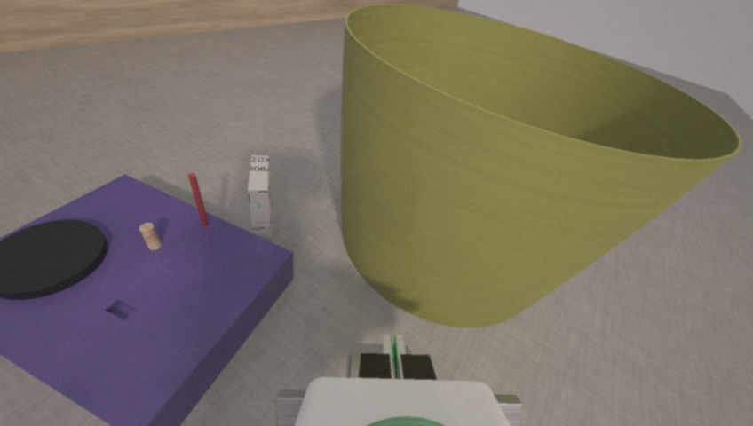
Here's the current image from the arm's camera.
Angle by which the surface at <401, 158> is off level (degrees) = 86
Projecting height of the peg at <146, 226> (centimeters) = 2
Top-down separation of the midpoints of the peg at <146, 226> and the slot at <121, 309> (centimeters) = 5
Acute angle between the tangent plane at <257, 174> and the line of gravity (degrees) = 90
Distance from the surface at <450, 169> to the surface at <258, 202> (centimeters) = 14
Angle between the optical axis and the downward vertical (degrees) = 48
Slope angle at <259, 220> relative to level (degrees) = 90
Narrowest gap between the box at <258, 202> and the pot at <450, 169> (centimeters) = 5
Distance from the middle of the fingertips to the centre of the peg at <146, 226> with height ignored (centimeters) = 17
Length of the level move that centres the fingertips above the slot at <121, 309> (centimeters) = 15
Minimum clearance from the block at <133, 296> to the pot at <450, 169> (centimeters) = 5
